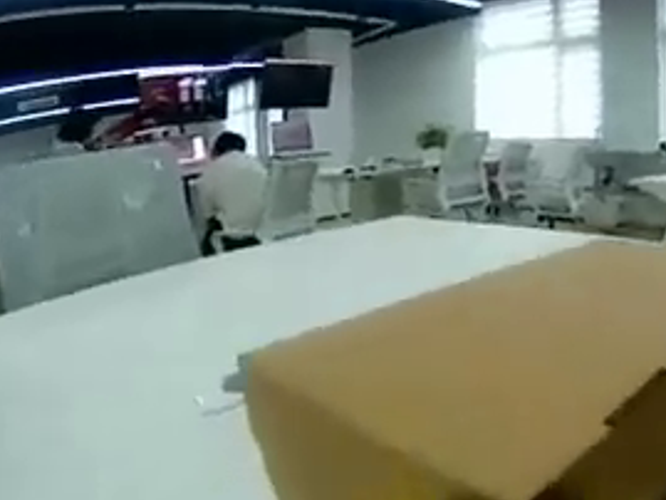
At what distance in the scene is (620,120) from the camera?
163.99 inches

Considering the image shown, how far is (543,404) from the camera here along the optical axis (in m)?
0.133

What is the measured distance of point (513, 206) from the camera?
4170 millimetres

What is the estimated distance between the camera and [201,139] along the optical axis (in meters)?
3.457

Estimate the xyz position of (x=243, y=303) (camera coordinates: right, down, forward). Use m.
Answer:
(-0.116, 0.065, 0.660)

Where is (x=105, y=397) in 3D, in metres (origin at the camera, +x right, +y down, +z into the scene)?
(-0.211, 0.119, 0.419)

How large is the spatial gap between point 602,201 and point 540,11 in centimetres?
216.7

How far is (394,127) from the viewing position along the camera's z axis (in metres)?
6.171

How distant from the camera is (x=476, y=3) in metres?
5.131

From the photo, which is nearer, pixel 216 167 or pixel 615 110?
pixel 216 167

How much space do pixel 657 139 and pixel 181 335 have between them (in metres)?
4.631

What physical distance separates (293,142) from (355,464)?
3.840m

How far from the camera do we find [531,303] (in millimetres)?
223

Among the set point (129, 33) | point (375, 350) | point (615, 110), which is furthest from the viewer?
point (129, 33)

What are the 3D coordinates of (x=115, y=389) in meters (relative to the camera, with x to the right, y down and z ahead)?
(-0.207, 0.117, 0.435)

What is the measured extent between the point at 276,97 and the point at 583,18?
121.43 inches

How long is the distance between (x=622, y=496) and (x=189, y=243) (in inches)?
42.42

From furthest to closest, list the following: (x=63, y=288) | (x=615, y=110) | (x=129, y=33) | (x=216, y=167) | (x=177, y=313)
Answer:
1. (x=129, y=33)
2. (x=615, y=110)
3. (x=216, y=167)
4. (x=63, y=288)
5. (x=177, y=313)

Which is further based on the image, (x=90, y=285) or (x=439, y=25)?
(x=439, y=25)

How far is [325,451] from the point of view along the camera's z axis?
16.6 cm

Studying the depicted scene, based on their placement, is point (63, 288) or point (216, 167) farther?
point (216, 167)

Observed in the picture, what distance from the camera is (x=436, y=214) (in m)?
3.445

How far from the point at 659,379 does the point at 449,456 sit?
2.86 inches
